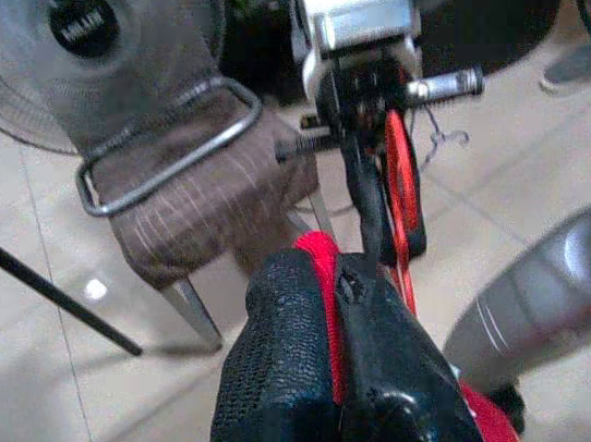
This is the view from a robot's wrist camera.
Checking pixel column 131, row 356 against pixel column 203, row 11, the one with less depth is pixel column 203, row 11.
Of pixel column 541, row 429 and pixel column 454, row 378, the one sitting further away is pixel column 541, row 429.
The nearer to the camera, of pixel column 589, row 296 and pixel column 236, row 413, is pixel column 236, row 413.
The depth of pixel column 98, row 393 is 104.2 centimetres.
Taking depth into account, pixel column 203, row 11 and pixel column 541, row 429 are 98.3 centimetres apart.
